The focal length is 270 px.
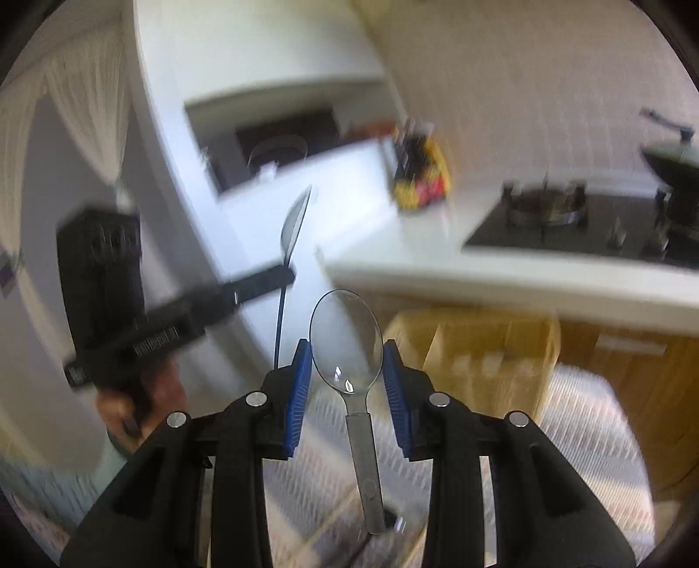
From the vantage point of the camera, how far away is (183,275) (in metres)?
0.780

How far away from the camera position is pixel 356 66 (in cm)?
70.1

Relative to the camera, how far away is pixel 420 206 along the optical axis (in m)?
0.811

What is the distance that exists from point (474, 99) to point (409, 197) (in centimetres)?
43.5

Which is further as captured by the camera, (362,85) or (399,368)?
(362,85)

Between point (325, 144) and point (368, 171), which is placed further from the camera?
point (325, 144)

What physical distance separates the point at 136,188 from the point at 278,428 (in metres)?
0.904

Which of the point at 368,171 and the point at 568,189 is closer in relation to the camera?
the point at 568,189

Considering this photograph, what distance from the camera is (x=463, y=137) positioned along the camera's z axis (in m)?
0.786

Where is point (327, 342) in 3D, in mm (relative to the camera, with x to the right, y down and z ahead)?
(-11, 29, 132)

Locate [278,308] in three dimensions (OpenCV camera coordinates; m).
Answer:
(-0.169, 0.057, 0.636)

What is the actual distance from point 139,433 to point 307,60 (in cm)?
90.2

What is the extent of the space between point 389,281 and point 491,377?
0.359m

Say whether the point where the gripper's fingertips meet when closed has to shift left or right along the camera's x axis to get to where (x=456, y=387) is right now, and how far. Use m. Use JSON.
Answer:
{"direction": "right", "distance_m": 0.114}

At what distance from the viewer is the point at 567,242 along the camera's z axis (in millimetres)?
367

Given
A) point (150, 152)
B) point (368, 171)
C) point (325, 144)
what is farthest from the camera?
point (325, 144)

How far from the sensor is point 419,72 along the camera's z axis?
72.7 cm

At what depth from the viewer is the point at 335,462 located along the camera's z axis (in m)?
0.331

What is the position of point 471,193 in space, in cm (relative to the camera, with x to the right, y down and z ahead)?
(41.8, -30.9, 80.6)

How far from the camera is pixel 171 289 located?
0.764 metres

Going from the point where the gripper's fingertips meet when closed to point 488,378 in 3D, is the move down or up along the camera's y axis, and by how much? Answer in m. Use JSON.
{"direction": "down", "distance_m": 0.056}

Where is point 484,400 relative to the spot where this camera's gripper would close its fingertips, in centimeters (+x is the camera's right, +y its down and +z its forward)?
(14.5, 8.7, 11.4)

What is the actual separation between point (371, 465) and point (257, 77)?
77.5 cm

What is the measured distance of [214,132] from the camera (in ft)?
2.367

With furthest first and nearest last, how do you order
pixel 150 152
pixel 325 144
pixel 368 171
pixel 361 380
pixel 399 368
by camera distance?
pixel 325 144
pixel 368 171
pixel 150 152
pixel 361 380
pixel 399 368

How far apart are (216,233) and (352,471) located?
1.667 feet

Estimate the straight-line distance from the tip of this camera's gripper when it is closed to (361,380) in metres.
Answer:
0.013
